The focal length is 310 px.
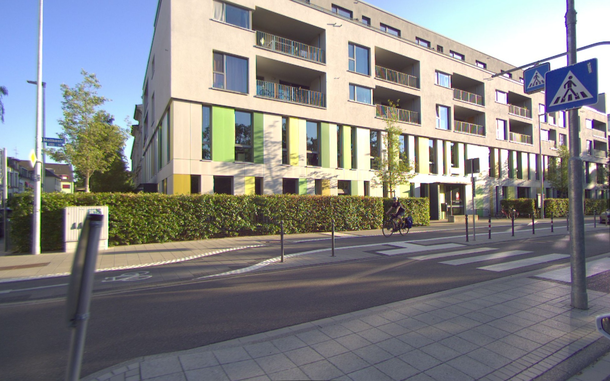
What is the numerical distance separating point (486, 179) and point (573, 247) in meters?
23.7

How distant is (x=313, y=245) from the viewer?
10530mm

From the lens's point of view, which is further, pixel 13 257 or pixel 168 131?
pixel 168 131

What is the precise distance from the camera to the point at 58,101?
39.4 feet

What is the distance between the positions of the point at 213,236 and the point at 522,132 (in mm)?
38029

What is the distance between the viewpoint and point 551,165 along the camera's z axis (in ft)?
114

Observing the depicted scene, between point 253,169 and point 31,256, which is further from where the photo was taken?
point 253,169

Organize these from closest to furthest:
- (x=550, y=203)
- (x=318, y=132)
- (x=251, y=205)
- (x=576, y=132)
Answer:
(x=251, y=205)
(x=318, y=132)
(x=550, y=203)
(x=576, y=132)

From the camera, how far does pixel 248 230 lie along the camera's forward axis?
14.6m

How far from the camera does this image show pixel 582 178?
44375 mm

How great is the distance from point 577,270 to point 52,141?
1458 centimetres

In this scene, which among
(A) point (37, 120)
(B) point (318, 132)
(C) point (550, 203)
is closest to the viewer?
(A) point (37, 120)

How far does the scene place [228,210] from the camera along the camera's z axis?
1314 centimetres

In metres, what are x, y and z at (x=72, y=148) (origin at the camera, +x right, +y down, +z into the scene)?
(-8.77, -1.60, 11.69)

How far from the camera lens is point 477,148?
1195 inches

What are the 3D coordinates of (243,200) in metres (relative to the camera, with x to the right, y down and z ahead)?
(-2.76, 0.33, 13.55)

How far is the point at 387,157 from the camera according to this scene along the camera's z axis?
2083cm

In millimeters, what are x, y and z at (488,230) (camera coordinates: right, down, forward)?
(8866, 1785, 15306)

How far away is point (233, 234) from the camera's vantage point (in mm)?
13648

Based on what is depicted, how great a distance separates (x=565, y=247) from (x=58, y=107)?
1835 centimetres

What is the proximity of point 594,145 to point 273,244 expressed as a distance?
59.9m

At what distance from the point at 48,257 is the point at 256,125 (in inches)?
468

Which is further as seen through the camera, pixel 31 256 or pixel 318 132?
pixel 318 132
